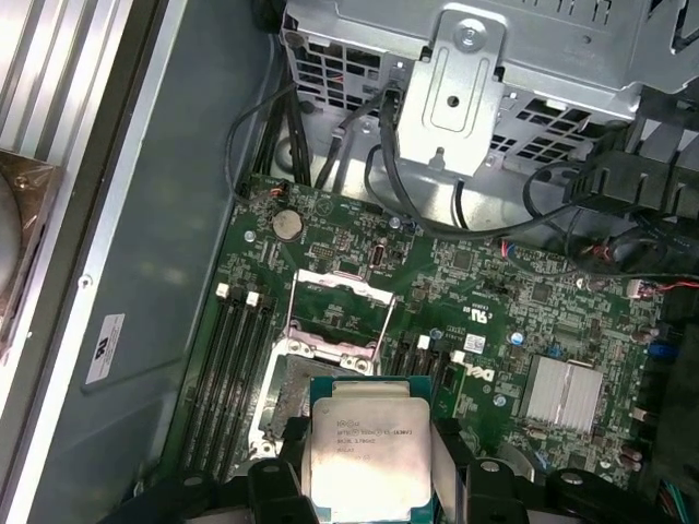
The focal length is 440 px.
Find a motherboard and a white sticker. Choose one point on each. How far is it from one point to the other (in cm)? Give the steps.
Motherboard: at (532, 359), depth ≈ 29.3 cm
White sticker: at (110, 332), depth ≈ 18.5 cm
Gap across the image ≈ 23.0 cm
Depth gap = 29.3 - 18.5 = 10.8 cm
Distance = sqrt(gap across the image^2 + depth gap^2) = sqrt(23.0^2 + 10.8^2) = 25.4 cm
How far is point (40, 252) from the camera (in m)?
0.318
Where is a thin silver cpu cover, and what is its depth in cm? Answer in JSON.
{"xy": [369, 442], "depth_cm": 15.4}
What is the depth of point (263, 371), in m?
0.294
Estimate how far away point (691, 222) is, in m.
0.231
